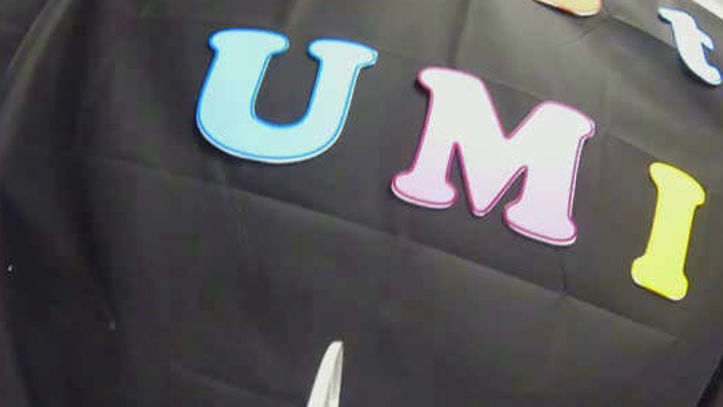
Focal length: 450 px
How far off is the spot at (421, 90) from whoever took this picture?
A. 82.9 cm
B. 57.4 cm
A

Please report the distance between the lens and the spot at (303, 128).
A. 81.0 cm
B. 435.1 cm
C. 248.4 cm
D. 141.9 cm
A

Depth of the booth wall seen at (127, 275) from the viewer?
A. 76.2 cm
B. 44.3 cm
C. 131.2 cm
A

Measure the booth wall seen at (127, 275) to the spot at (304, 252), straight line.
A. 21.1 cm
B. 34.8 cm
B

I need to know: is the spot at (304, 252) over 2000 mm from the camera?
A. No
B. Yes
A

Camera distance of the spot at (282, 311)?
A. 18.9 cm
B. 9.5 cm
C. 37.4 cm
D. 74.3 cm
D

